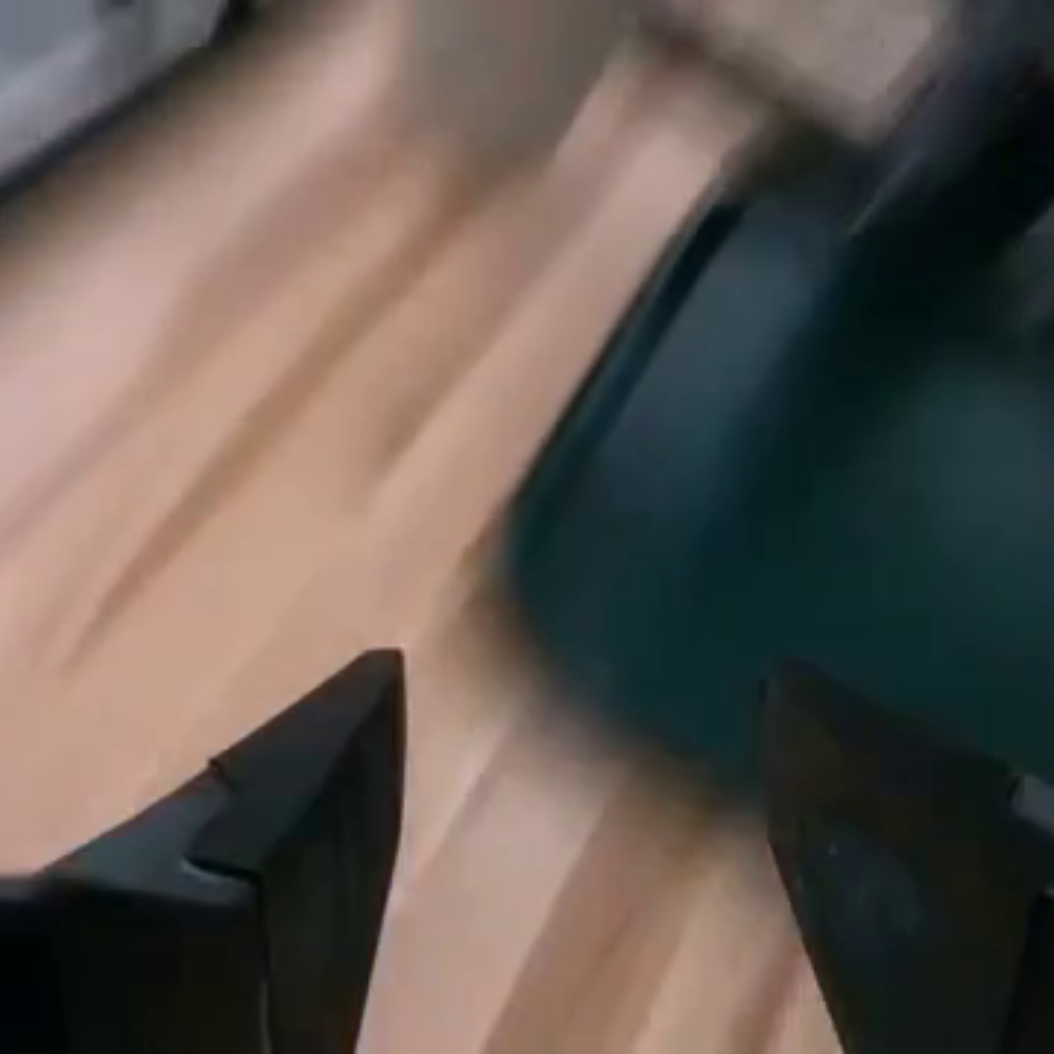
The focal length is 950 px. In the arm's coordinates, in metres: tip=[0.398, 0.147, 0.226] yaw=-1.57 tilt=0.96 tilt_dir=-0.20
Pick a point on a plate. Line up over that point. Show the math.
Plate: at (862, 528)
Going straight down, the gripper lands at: (347, 985)
Error right in the image ~ 0.223 m
Error up in the image ~ 0.207 m
Image right, in the arm's axes = (cos(yaw), sin(yaw)) = (cos(-1.57), sin(-1.57)) = (0.001, -1.000)
Image up, in the arm's axes = (-sin(yaw), cos(yaw)) = (1.000, 0.001)
Move = error right * image right + error up * image up = 0.223 * (0.001, -1.000) + 0.207 * (1.000, 0.001) = (0.207, -0.223) m
Goal = tip + move = (0.398, 0.147) + (0.207, -0.223) = (0.605, -0.076) m
Distance to move = sqrt(0.207**2 + (-0.223)**2) = 0.304 m
Lined up before the move (within 0.02 m)? 0.304 >= 0.02, so no
